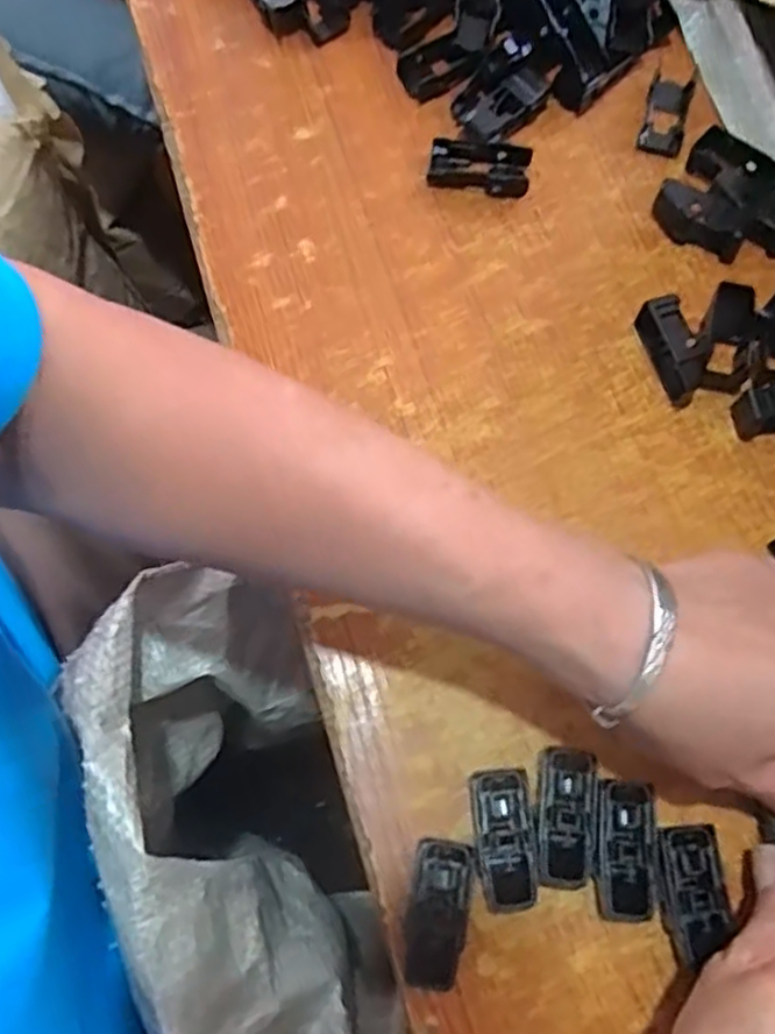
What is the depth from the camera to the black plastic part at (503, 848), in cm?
31.9
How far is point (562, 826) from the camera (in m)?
0.314
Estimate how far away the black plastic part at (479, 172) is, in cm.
43.3
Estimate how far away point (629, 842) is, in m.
0.310
